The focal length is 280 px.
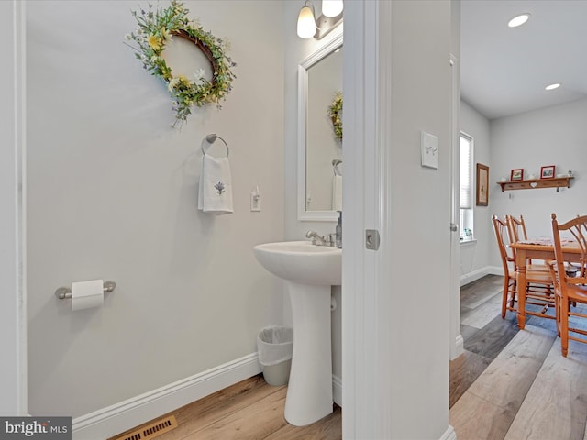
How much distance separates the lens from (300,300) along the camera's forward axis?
1368 mm

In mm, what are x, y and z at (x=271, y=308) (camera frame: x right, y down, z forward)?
(-144, 592, 1865)

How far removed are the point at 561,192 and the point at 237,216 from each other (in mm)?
4783

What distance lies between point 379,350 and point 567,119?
515 cm

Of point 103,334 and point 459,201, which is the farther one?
point 459,201

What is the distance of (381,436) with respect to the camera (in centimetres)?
78

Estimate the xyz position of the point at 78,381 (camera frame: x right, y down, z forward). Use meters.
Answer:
(-0.92, 0.70, 1.20)

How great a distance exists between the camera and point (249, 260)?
5.78 feet

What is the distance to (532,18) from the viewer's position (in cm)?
232

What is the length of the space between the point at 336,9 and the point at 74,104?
140 cm

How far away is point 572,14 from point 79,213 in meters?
3.72

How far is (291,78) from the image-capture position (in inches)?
73.5

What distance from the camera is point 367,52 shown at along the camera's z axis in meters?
0.78

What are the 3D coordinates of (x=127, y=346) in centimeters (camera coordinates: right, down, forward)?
(-78, 60, 132)

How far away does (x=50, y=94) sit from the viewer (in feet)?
3.70

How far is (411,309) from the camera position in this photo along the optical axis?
2.97 feet

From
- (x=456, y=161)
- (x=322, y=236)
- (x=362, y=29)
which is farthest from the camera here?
(x=456, y=161)

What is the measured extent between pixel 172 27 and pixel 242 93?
481 millimetres

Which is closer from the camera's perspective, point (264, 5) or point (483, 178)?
point (264, 5)

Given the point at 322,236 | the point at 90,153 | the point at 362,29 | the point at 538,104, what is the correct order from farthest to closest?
the point at 538,104
the point at 322,236
the point at 90,153
the point at 362,29

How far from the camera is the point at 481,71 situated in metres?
3.17

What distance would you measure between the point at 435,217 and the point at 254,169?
43.8 inches

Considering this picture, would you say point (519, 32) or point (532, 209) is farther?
point (532, 209)
